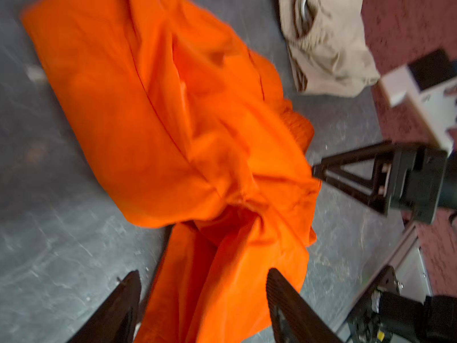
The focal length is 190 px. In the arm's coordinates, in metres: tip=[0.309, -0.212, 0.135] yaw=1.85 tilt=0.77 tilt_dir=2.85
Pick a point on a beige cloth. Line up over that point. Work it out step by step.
Beige cloth: pixel (334, 67)
Where the gripper would land: (145, 240)
Gap right in the image ≈ 0.337 m
Gap up in the image ≈ 0.279 m
Image right, in the arm's axes = (cos(yaw), sin(yaw)) = (cos(1.85), sin(1.85)) = (-0.276, 0.961)
Image up, in the arm's axes = (-sin(yaw), cos(yaw)) = (-0.961, -0.276)
Move = gap right · image right + gap up · image up = 0.337 · (-0.276, 0.961) + 0.279 · (-0.961, -0.276) = (-0.361, 0.247) m
Target = tip + move = (0.309, -0.212) + (-0.361, 0.247) = (-0.052, 0.035) m
Distance to move = √((-0.361)² + 0.247²) = 0.437 m
Lined up already (within 0.02 m)? 0.437 ≥ 0.02, so no
